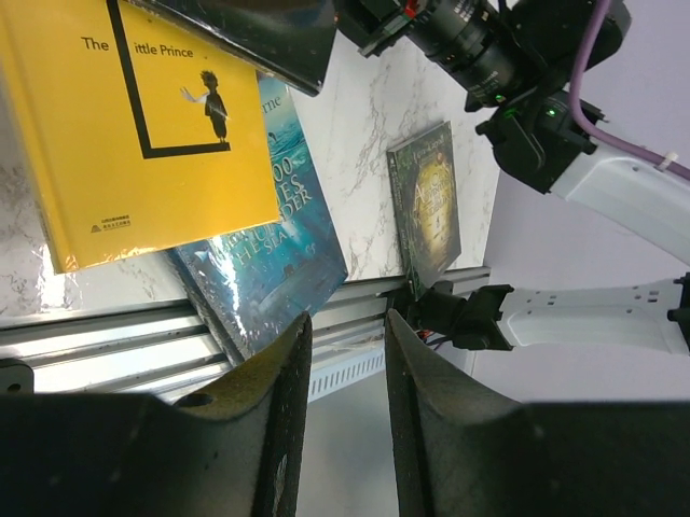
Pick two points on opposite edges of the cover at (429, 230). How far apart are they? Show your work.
Actual size ≈ 21.5 cm
Endpoints: (418, 136), (435, 282)
Size in the image = √((435 - 418)² + (282 - 136)²) = 147 px
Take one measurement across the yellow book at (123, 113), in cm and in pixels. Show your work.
Actual size ≈ 14.9 cm
Endpoints: (19, 139), (256, 82)
Size in the image = √((256 - 19)² + (139 - 82)²) = 244 px
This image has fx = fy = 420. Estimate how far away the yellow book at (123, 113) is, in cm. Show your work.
Depth = focal length × actual size / size in the image = 420 × 14.9 / 244 = 25.6 cm
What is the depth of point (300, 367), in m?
0.112
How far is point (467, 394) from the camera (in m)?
0.073
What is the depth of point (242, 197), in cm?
29.6
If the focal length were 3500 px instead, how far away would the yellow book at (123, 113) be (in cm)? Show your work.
Depth = focal length × actual size / size in the image = 3500 × 14.9 / 244 = 213.7 cm
